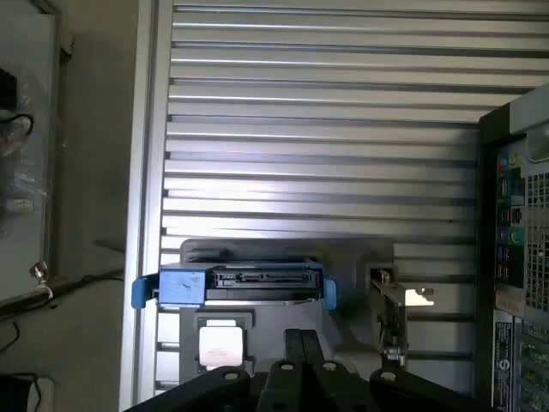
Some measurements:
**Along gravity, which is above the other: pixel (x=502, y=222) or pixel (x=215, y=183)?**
Pixel (x=502, y=222).

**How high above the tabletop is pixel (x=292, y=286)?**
15.7 centimeters.

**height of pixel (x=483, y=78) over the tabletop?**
0.0 centimeters.

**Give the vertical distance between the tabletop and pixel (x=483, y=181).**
1.9 centimeters.

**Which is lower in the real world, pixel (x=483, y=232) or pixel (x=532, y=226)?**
Pixel (x=483, y=232).

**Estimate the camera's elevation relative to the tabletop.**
35.2 centimeters.

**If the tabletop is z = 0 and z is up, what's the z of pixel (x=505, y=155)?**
3.3 centimeters.

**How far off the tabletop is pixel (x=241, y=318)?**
1.9 centimeters.

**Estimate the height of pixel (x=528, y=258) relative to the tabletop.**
6.3 centimeters.

